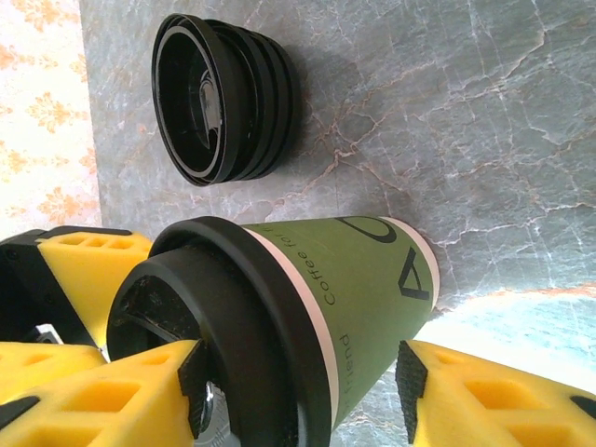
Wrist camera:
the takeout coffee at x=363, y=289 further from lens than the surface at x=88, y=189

No.

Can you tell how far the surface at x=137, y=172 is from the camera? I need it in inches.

16.3

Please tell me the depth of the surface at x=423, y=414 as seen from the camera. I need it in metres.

0.077

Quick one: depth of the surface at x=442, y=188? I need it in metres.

0.167

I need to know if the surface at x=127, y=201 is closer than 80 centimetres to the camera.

Yes.

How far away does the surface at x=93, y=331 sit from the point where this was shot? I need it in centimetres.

17.4

